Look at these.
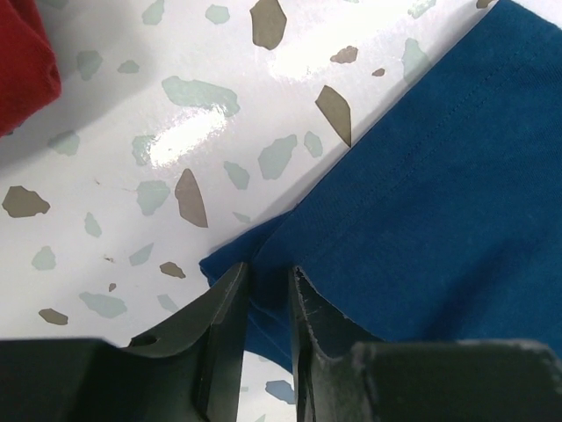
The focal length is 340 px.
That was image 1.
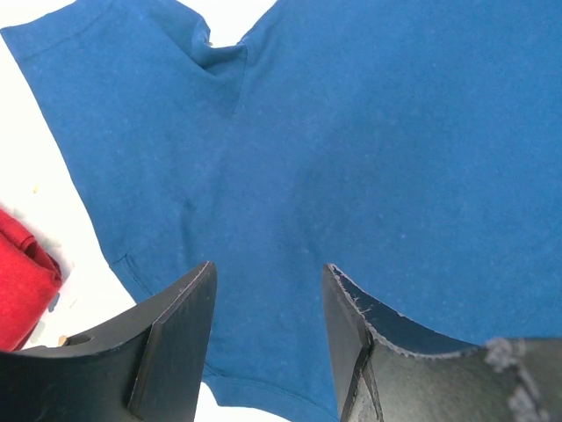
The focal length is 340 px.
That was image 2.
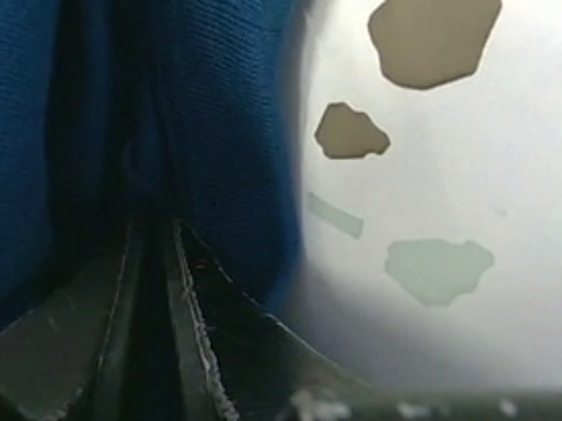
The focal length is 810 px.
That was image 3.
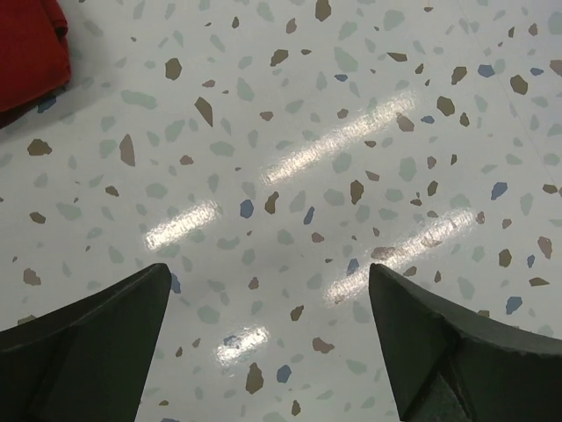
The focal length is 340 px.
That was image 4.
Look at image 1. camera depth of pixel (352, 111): 14 centimeters
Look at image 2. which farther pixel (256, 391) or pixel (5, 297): pixel (256, 391)
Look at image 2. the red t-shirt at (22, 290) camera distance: 23 centimeters
